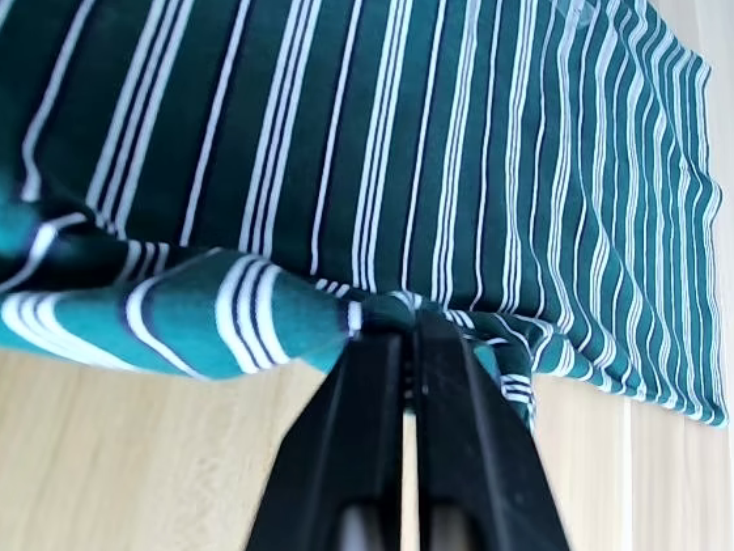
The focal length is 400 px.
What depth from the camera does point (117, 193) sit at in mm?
122

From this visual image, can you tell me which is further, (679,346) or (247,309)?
(679,346)

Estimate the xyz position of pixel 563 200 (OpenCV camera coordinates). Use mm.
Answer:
(115, -43, 233)

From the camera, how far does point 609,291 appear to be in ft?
0.795

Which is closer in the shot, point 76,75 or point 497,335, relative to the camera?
point 76,75

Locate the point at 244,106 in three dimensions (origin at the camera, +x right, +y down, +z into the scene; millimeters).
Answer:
(-44, -60, 145)

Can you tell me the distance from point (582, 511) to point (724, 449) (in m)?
0.184

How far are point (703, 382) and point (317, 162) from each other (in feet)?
1.069

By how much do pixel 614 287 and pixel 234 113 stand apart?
234 mm

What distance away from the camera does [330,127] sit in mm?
160

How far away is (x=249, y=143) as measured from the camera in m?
0.144

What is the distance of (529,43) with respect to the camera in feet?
0.791

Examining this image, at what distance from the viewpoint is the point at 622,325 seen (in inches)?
9.59

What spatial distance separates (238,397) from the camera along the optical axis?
12.7 cm

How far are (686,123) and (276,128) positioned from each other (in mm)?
375

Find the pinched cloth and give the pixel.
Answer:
[208,323]

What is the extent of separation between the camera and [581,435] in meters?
0.213

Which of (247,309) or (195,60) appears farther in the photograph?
(195,60)
